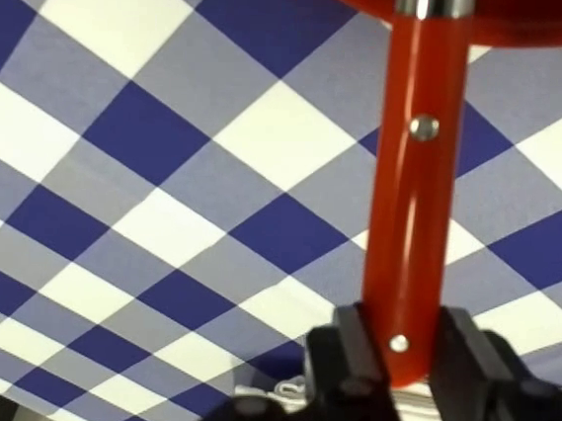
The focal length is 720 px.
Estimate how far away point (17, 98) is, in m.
0.30
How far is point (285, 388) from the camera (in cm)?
40.3
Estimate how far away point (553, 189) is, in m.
0.28
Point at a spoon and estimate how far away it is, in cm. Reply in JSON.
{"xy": [420, 187], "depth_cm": 14.9}
